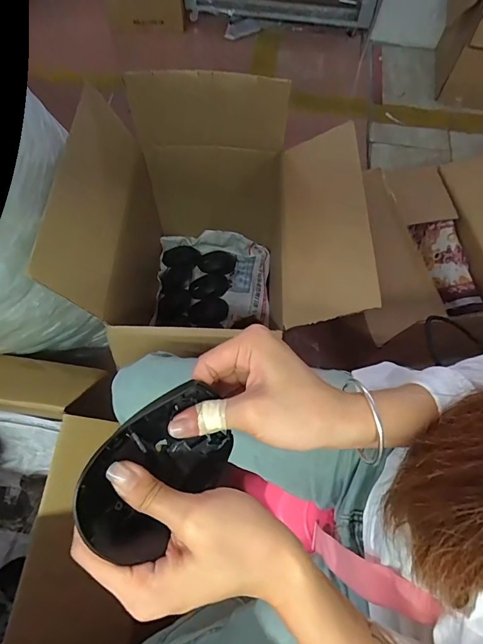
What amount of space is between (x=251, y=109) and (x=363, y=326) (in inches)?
21.48

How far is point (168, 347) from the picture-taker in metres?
0.686

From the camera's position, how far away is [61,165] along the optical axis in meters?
0.652

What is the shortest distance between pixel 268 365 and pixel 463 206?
42.84 inches

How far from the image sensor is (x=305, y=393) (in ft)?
0.775

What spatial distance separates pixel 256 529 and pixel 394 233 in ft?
3.201

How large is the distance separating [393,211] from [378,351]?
42.3 centimetres

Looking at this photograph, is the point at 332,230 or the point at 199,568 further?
the point at 332,230

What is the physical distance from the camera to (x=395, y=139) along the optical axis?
160.4 cm

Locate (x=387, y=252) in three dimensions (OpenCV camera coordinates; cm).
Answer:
(38.0, -18.1, 100.4)

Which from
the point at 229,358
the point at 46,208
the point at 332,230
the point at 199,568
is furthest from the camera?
the point at 332,230

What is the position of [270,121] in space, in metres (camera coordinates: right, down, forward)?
(0.067, -0.462, 0.884)

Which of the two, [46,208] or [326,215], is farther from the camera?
[326,215]

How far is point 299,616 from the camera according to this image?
0.681 ft

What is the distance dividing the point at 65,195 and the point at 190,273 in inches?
20.13

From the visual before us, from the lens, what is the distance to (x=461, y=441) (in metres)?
0.207

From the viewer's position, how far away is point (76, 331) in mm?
838

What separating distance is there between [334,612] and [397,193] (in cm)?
106.0

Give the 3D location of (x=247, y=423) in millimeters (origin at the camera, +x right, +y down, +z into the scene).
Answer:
(4, 61, 230)

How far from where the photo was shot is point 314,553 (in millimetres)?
441

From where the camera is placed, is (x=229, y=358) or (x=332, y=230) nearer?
(x=229, y=358)

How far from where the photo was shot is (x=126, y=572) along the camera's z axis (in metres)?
0.189

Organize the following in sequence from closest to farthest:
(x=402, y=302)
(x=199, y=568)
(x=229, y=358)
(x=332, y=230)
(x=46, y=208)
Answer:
(x=199, y=568) → (x=229, y=358) → (x=46, y=208) → (x=332, y=230) → (x=402, y=302)
